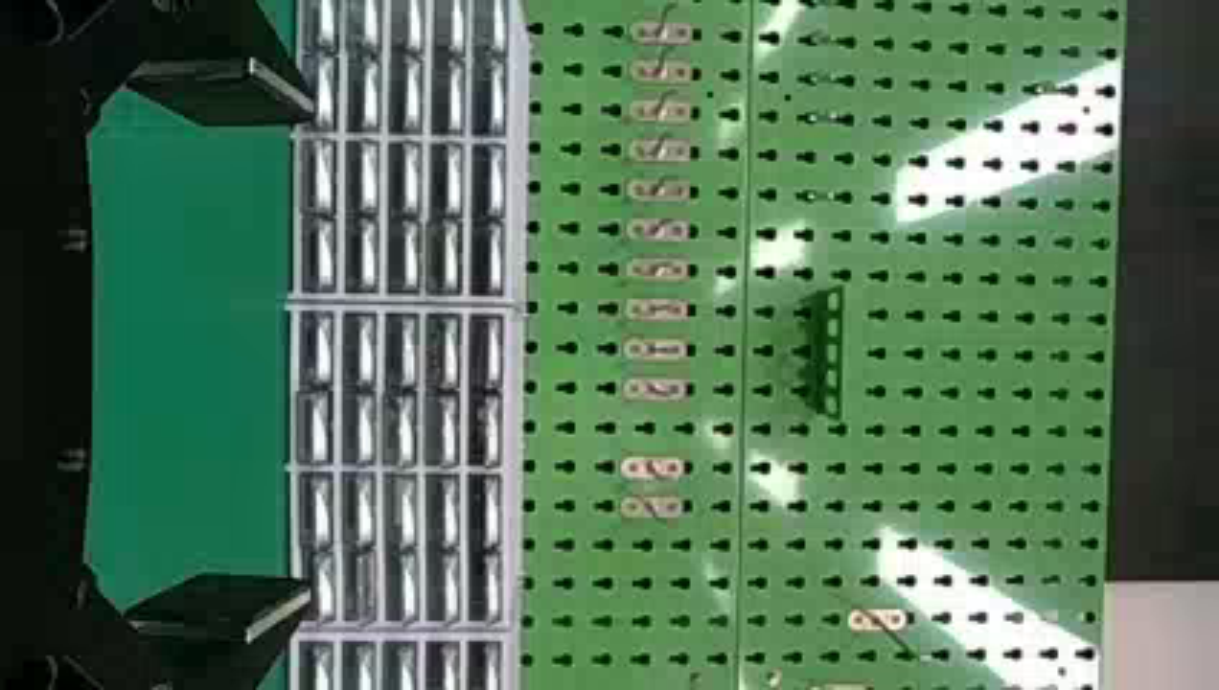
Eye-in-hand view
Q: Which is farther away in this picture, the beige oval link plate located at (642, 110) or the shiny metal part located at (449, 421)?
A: My answer is the beige oval link plate.
